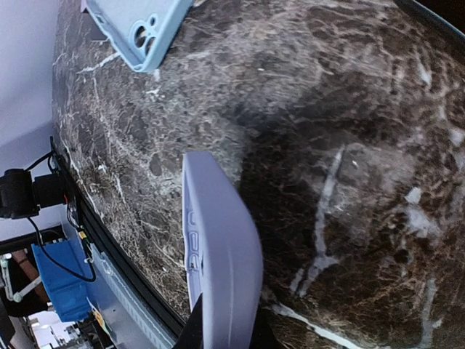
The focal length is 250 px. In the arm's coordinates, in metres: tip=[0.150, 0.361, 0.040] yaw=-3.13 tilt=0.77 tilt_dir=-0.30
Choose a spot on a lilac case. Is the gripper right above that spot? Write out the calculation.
Lilac case: at (218, 240)
Where the gripper would land: (269, 270)
Gap right in the image ≈ 0.017 m, after correcting for the viewing angle (in raw pixels, the point is left of the landing spot)
Gap up in the image ≈ 0.044 m
Image right, in the arm's axes = (cos(yaw), sin(yaw)) = (cos(-3.13), sin(-3.13)) = (-1.000, -0.012)
Image up, in the arm's axes = (-sin(yaw), cos(yaw)) = (0.012, -1.000)
Move = gap right * image right + gap up * image up = 0.017 * (-1.000, -0.012) + 0.044 * (0.012, -1.000) = (-0.016, -0.044) m
Target = tip + move = (0.150, 0.361) + (-0.016, -0.044) = (0.134, 0.317) m
Length of the move = sqrt((-0.016)^2 + (-0.044)^2) = 0.047 m
Lined up (within 0.02 m)? 0.047 >= 0.02, so no
